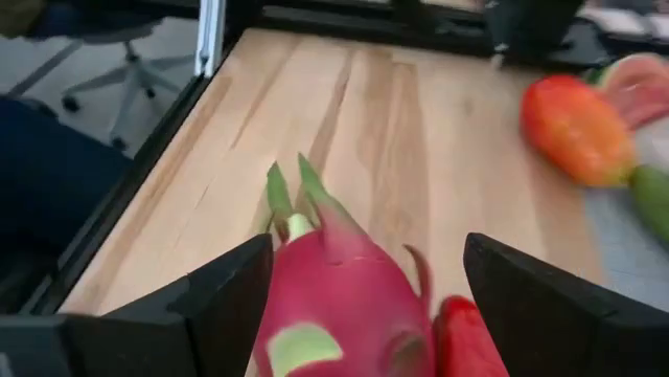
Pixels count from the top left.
Query: What's the z-distance of the dragon fruit at pixel (345, 304) from the camera? Roughly is fine.
Result: Approximately 15 cm
Query: How far does the camera sit from the point at (546, 129)? Roughly is fine.
Result: Approximately 30 cm
Query: I'd like the distance from the camera to the point at (303, 320). Roughly is fine.
Result: Approximately 15 cm
Query: So how far away from us is the point at (551, 62) in this picture? Roughly is fine.
Result: Approximately 38 cm
Query: What's the camera's distance to the point at (207, 185)? Roughly is fine.
Result: Approximately 27 cm
